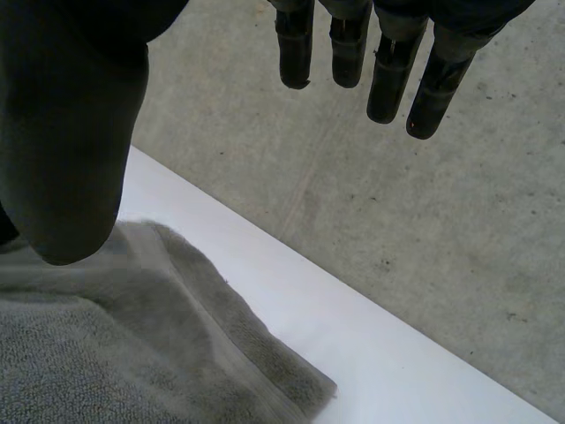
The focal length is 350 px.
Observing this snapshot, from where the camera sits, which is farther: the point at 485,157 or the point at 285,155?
the point at 285,155

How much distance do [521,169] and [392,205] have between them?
19.9 centimetres

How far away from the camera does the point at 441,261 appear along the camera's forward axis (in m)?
0.585

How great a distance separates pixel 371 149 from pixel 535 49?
0.275m

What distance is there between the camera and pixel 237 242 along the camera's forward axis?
24.92 inches

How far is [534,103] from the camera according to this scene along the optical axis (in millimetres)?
512

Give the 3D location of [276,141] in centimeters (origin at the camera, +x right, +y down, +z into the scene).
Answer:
(-0.5, -13.8, 71.7)

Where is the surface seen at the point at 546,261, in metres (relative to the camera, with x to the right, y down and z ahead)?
(0.402, 0.078, 0.517)

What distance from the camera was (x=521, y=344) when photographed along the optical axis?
0.540m

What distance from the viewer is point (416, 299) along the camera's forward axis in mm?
609

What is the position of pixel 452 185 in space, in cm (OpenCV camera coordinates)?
(28.5, -4.0, 57.1)

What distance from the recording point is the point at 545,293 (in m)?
0.521

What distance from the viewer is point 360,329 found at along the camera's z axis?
532mm

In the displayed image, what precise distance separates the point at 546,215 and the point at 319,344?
0.389m

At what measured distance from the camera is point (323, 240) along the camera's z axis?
68.4cm

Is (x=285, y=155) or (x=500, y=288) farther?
(x=285, y=155)

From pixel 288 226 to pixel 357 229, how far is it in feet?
0.477

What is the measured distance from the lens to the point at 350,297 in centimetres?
62.3

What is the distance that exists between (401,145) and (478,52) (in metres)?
0.179

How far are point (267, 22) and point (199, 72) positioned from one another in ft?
0.648

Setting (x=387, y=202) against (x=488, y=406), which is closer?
(x=488, y=406)
